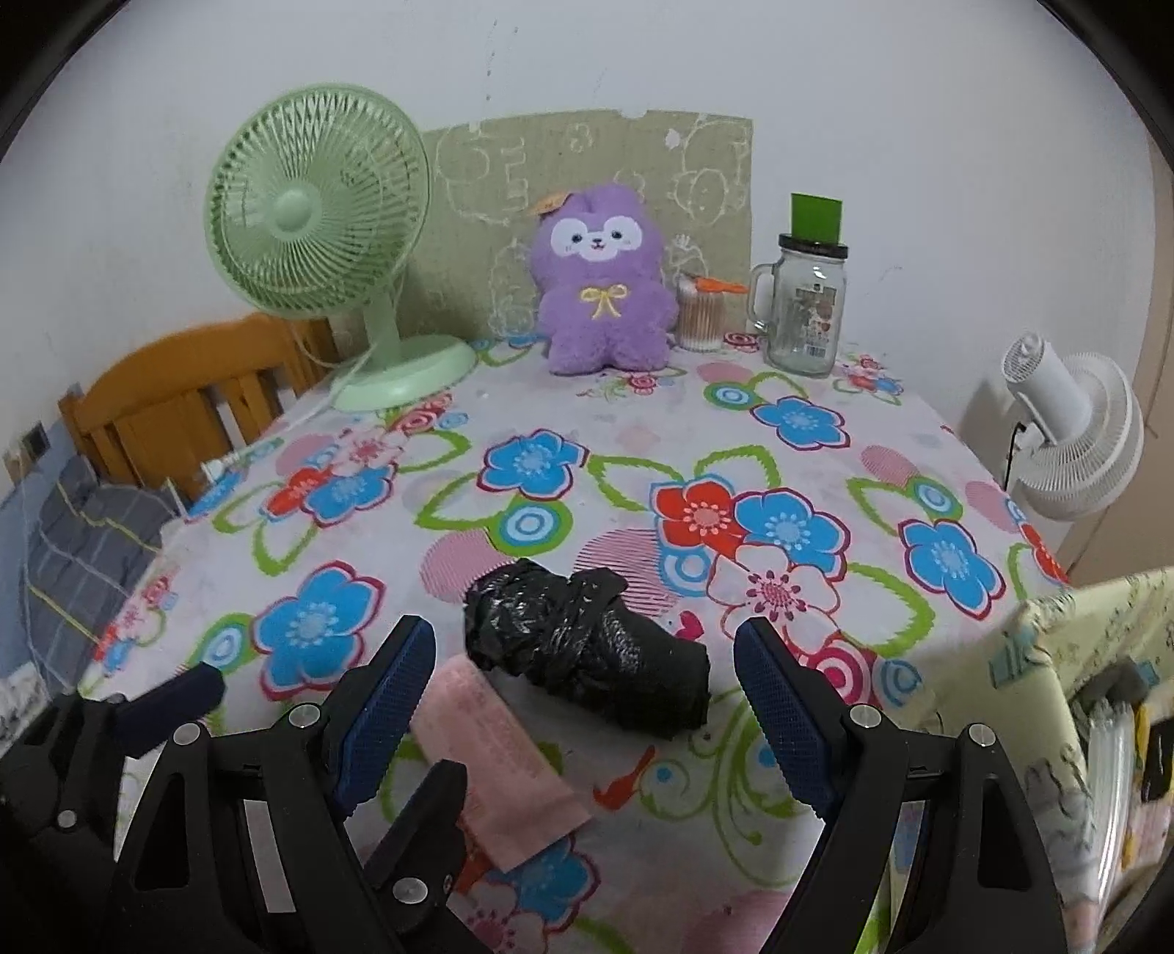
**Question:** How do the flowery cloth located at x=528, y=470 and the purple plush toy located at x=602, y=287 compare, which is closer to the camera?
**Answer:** the flowery cloth

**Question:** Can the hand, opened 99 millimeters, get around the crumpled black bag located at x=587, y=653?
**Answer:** yes

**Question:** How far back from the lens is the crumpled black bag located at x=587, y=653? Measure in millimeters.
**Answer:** about 163 millimeters

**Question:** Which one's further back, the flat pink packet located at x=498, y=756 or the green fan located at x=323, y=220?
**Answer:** the green fan

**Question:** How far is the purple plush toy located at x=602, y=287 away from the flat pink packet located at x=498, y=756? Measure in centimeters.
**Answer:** about 38.8 centimeters

